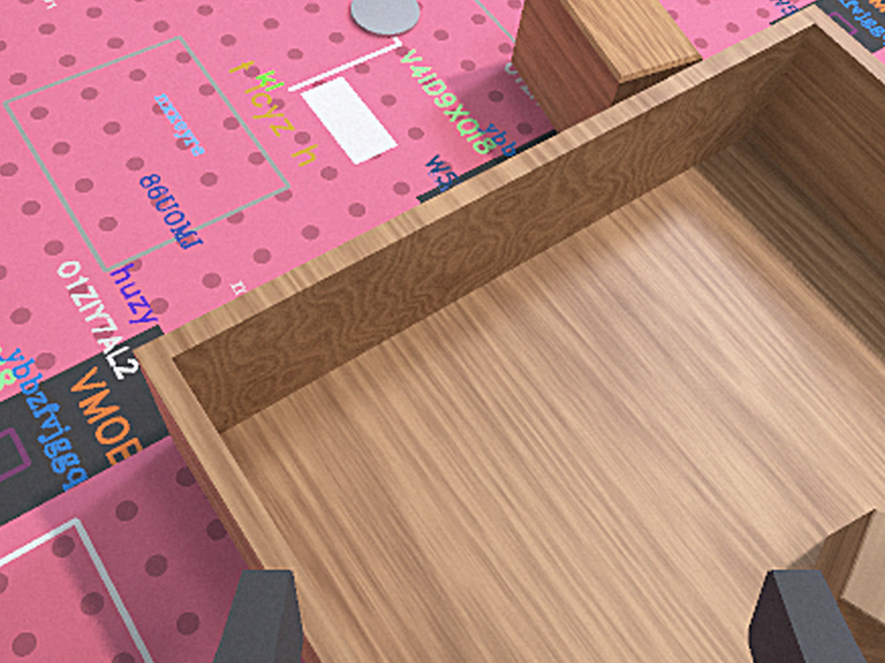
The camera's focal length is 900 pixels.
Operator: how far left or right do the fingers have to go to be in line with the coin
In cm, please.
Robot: left: 3.4 cm
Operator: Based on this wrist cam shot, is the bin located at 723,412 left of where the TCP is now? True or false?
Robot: false
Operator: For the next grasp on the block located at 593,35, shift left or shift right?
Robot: right
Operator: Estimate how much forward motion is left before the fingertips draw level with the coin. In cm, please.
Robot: around 23.2 cm
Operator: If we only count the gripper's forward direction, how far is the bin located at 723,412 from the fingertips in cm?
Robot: around 10.4 cm
